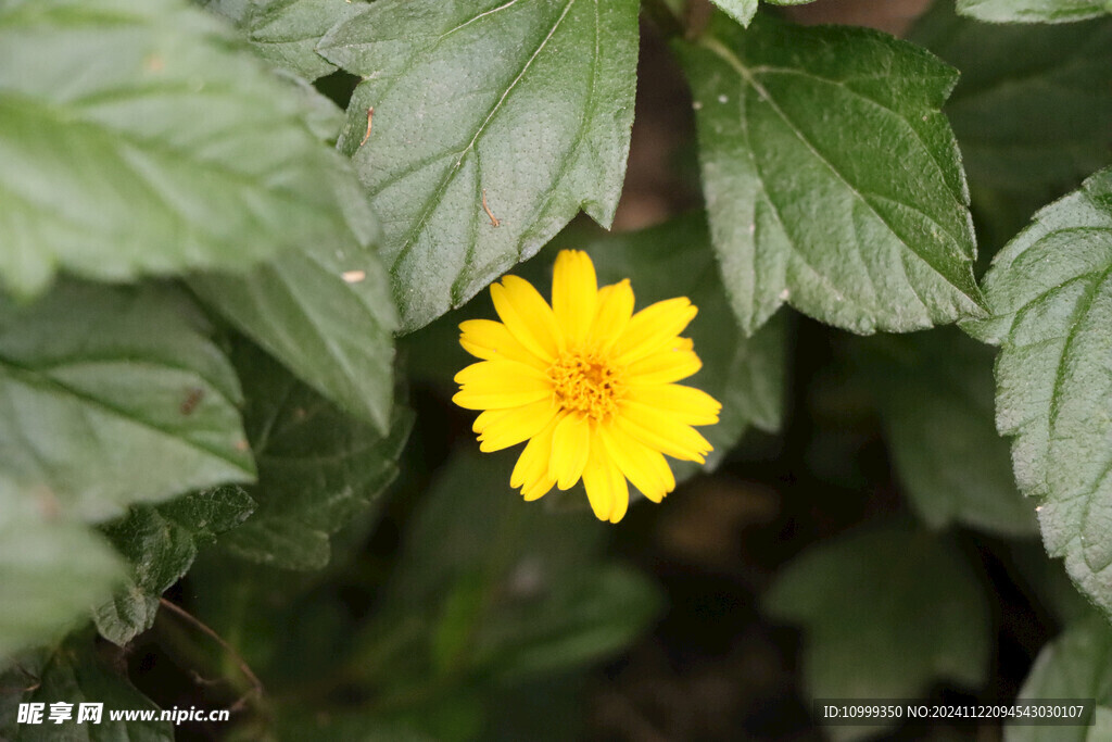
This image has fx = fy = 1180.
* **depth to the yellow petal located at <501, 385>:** 12.1 cm
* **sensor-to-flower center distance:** 12.4 cm
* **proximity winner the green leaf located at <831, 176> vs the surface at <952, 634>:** the green leaf located at <831, 176>
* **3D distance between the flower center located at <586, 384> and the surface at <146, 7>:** 5.6 cm
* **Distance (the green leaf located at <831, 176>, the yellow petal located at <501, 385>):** 4.2 cm
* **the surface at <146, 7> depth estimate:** 9.5 cm
